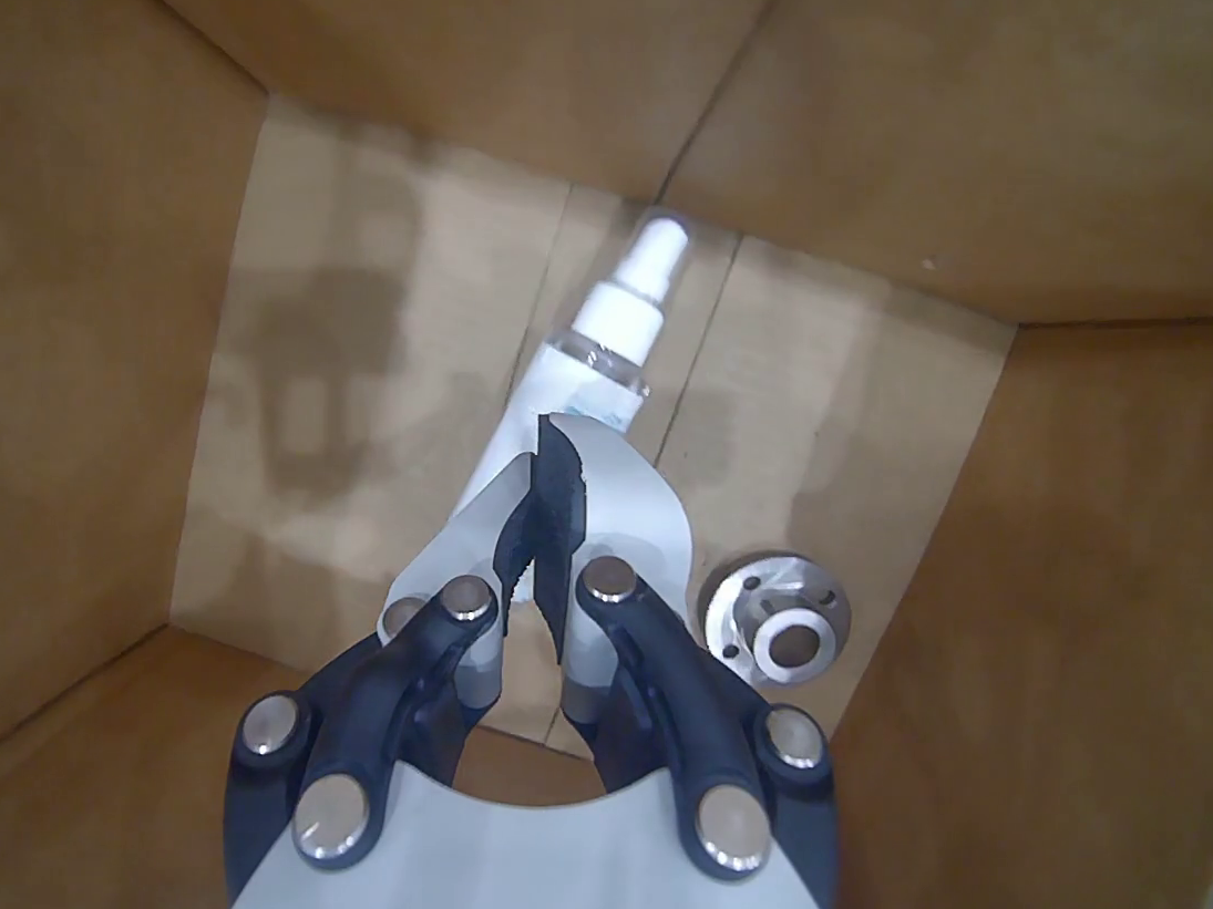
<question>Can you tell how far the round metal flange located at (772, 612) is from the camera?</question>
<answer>19.0 centimetres</answer>
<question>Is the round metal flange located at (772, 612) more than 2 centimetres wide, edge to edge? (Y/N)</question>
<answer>Y</answer>
